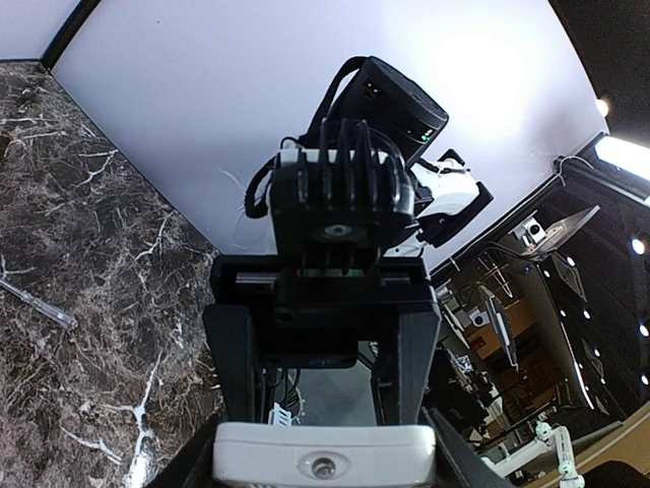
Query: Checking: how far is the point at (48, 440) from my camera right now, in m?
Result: 0.218
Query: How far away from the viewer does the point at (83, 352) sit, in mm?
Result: 315
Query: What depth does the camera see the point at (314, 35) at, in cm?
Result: 59.0
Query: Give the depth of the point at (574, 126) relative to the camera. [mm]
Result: 651
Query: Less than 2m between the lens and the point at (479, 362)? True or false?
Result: False.
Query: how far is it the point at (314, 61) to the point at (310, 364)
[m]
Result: 0.601
